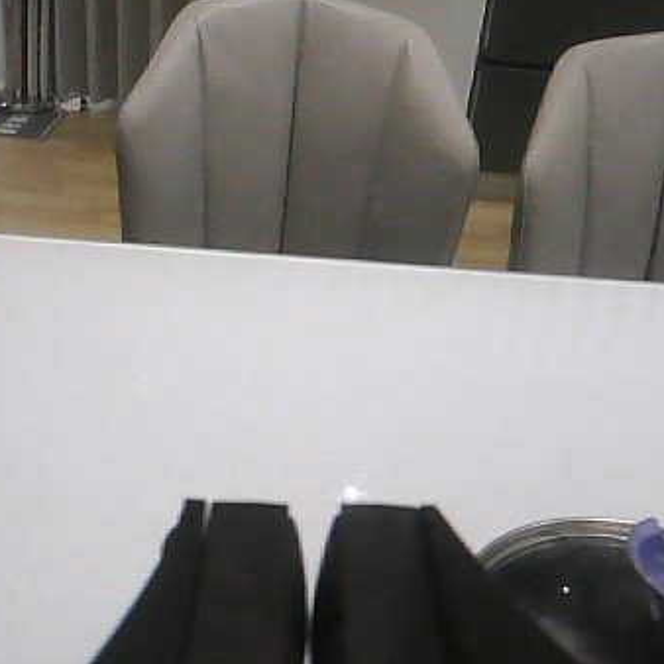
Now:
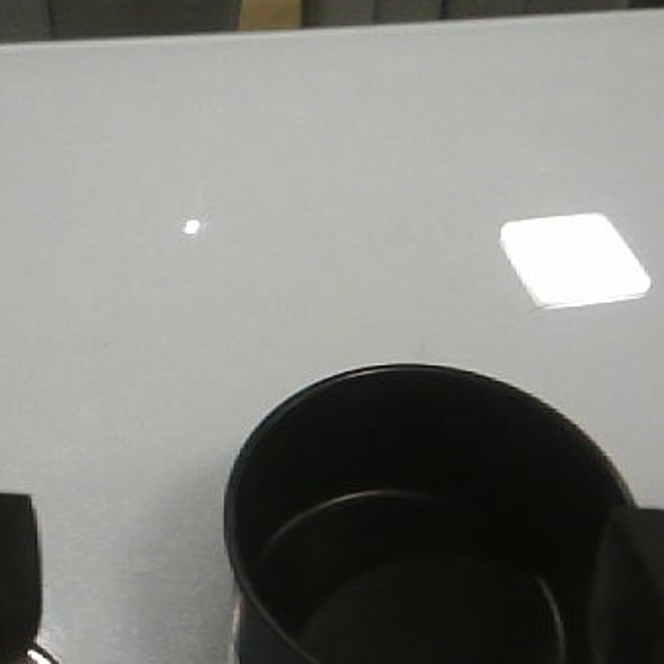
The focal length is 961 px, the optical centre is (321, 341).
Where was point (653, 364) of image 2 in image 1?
out of view
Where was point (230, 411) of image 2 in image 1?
hidden
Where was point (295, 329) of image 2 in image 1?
[507, 511]
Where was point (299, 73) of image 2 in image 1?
[516, 301]
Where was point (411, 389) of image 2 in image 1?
hidden
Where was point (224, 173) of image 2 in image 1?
[443, 372]
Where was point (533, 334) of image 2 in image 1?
out of view
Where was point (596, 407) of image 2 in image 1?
out of view
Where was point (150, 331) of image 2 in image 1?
[366, 492]
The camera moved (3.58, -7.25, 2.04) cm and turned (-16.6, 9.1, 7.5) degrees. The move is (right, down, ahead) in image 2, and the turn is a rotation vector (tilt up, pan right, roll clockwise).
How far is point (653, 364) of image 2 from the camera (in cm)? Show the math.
Match in image 1: out of view, so can't triangulate
Depth: about 58.8 cm
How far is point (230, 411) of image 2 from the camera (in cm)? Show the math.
Match in image 1: hidden, so can't triangulate
Depth: about 53.3 cm
